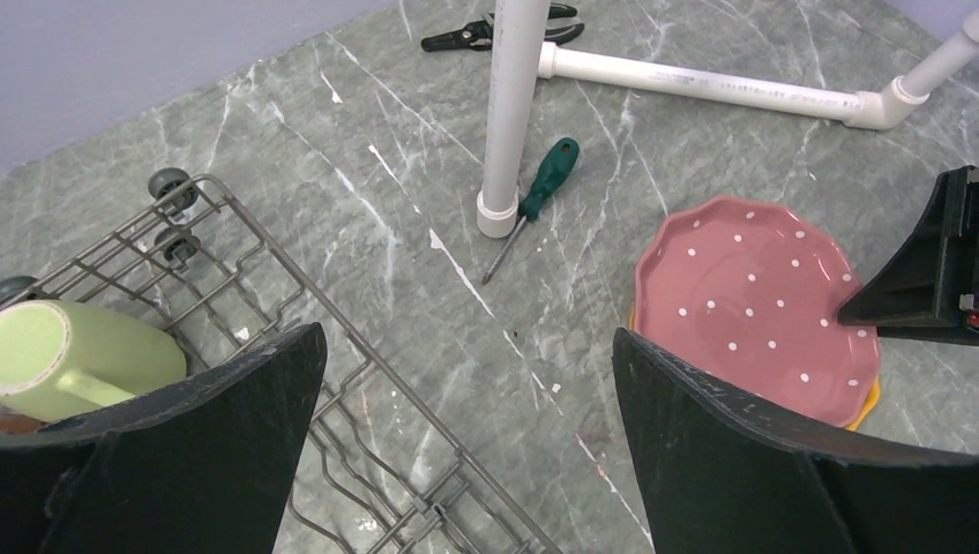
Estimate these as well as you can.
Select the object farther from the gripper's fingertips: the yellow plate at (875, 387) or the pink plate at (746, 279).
the yellow plate

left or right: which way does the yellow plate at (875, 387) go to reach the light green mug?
left

